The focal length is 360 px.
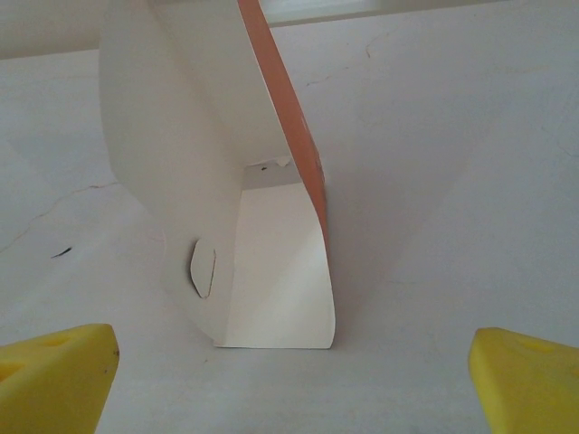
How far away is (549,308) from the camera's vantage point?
0.159m

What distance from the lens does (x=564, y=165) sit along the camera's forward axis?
20.8 cm

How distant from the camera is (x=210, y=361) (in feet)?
0.545

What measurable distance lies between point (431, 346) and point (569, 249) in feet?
0.292

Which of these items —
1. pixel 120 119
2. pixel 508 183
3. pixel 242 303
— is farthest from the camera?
pixel 508 183

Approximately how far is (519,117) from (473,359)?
21.2cm

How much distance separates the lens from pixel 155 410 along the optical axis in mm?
156

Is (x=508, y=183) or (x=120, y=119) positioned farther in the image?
(x=508, y=183)

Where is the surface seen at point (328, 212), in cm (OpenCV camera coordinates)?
(2.4, -0.3, 21.2)

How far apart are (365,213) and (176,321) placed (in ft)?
0.390

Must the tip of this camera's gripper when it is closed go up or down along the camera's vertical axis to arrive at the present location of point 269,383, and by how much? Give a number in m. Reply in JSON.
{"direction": "down", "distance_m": 0.040}

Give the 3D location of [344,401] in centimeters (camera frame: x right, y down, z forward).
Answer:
(2.4, 7.7, 14.7)

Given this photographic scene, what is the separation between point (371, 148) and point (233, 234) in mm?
111

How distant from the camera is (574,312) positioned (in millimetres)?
156

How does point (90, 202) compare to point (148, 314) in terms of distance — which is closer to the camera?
point (148, 314)

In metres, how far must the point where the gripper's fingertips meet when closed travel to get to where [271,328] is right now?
0.079

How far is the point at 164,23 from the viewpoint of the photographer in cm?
15.8

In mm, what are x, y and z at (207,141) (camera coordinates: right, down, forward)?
(-44, -41, 194)

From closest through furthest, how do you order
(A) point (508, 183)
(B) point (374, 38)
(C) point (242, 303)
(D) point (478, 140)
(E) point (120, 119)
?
(E) point (120, 119)
(C) point (242, 303)
(A) point (508, 183)
(D) point (478, 140)
(B) point (374, 38)

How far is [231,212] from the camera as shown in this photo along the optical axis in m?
0.210

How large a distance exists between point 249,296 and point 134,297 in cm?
6.6

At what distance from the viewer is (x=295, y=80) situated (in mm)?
309

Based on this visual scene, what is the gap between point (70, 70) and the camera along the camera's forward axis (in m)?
0.388

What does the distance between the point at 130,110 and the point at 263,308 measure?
0.351ft

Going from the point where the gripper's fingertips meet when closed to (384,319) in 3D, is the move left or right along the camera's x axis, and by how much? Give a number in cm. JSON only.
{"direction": "right", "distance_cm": 4.4}

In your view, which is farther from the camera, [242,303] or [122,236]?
[122,236]

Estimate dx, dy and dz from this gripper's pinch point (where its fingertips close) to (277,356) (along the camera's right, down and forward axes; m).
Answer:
(-0.006, 0.031, 0.069)
